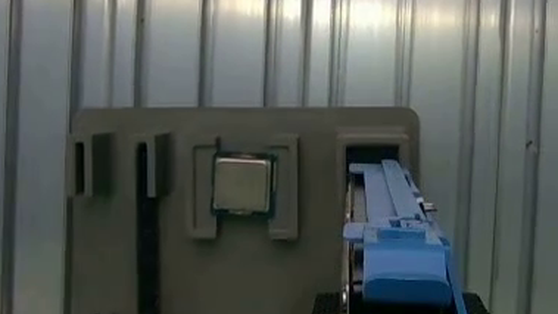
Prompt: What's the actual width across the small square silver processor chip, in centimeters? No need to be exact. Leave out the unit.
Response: 3

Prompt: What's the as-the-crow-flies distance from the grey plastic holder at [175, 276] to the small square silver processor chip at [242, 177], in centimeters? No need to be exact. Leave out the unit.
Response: 8

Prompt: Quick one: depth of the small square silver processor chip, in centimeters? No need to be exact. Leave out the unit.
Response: 33

